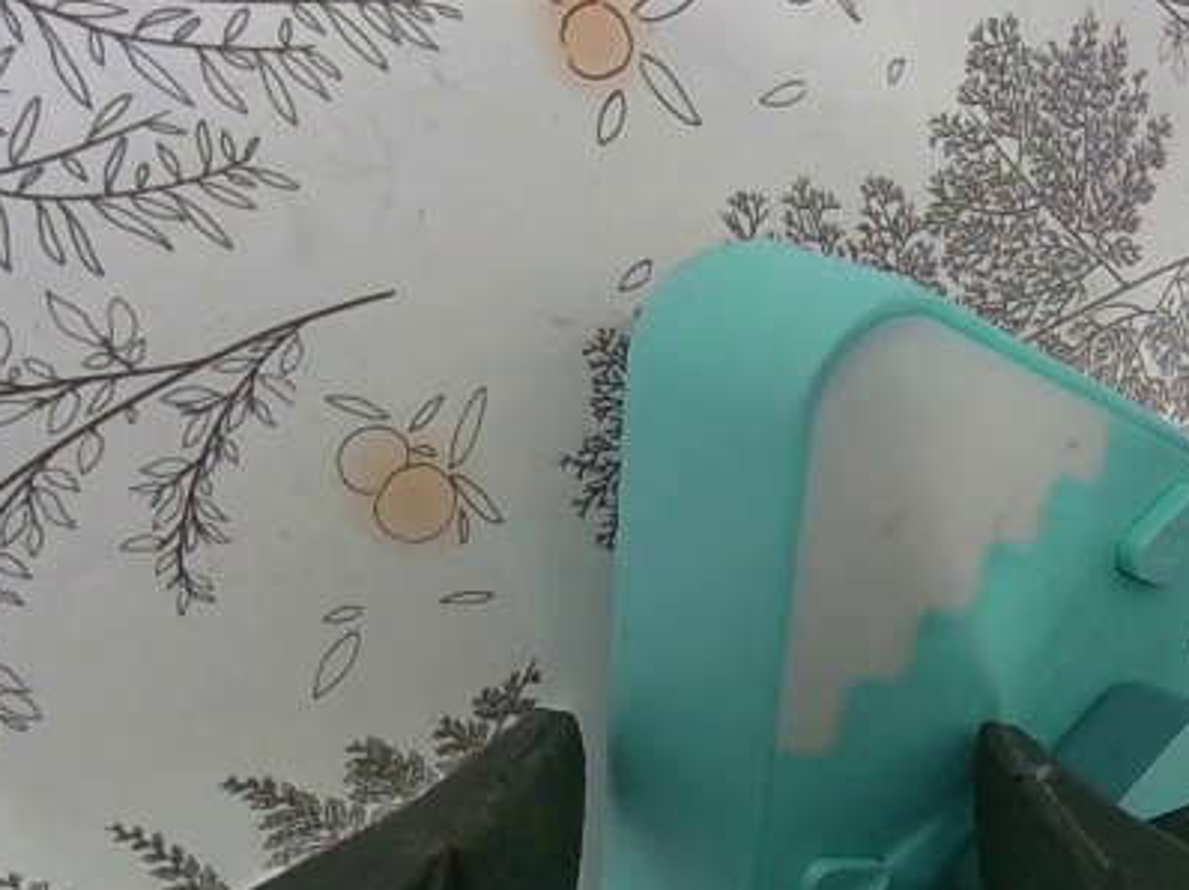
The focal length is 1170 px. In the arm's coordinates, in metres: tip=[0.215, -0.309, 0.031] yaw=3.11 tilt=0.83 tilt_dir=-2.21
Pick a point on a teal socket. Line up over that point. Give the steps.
Teal socket: at (745, 533)
Going straight down, the gripper lands at: (772, 741)
Error right in the picture ≈ -0.015 m
Error up in the picture ≈ 0.031 m
Picture right, in the arm's axes = (cos(yaw), sin(yaw)) = (cos(3.11), sin(3.11)) = (-1.000, 0.032)
Picture up, in the arm's axes = (-sin(yaw), cos(yaw)) = (-0.032, -1.000)
Move = error right × picture right + error up × picture up = -0.015 × (-1.000, 0.032) + 0.031 × (-0.032, -1.000) = (0.014, -0.031) m
New position = tip + move = (0.215, -0.309) + (0.014, -0.031) = (0.229, -0.340) m
Distance to move = √(0.014² + (-0.031)²) = 0.034 m
Lined up before moving (within 0.02 m)? 0.034 ≥ 0.02, so no
